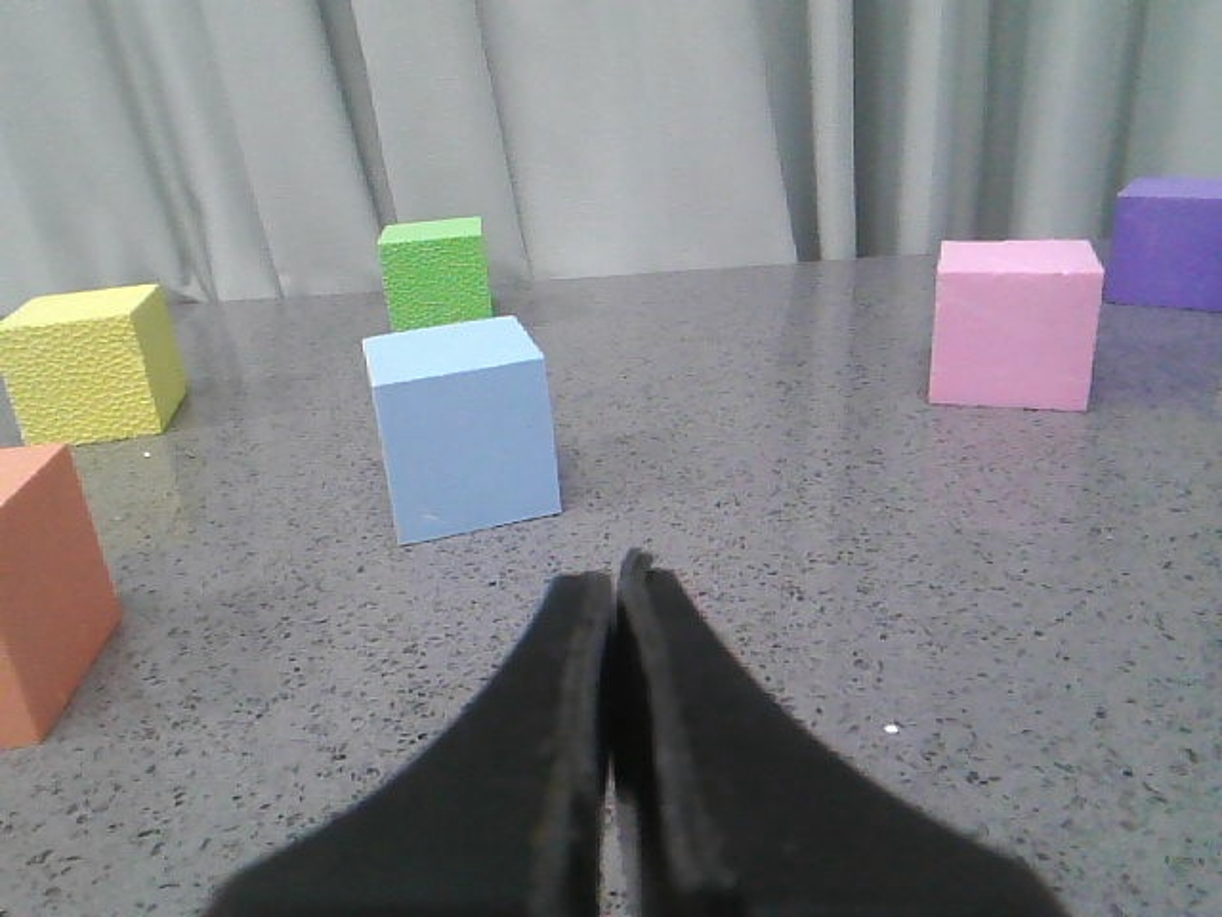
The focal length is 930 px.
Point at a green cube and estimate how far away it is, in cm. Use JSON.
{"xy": [434, 262], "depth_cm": 55.3}
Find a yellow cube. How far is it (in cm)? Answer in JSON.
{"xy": [90, 362], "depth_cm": 43.7}
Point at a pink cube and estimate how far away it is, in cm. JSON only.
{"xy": [1016, 314], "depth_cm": 38.9}
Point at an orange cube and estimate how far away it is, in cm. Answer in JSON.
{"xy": [62, 610], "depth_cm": 27.0}
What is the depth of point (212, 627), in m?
0.297
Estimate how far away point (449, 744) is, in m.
0.076
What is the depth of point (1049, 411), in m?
0.399
